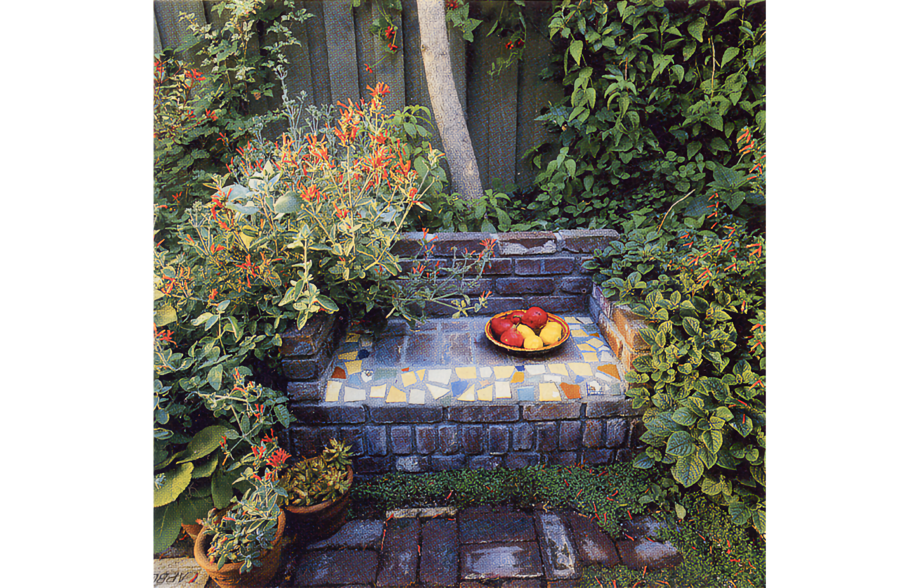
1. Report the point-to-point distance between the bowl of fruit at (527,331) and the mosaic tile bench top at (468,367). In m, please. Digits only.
0.20
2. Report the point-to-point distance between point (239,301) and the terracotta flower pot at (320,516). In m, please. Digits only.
0.55
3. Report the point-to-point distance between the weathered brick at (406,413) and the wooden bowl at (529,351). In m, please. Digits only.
0.38
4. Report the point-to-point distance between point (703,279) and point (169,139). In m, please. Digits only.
1.81
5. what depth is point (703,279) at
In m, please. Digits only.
1.32
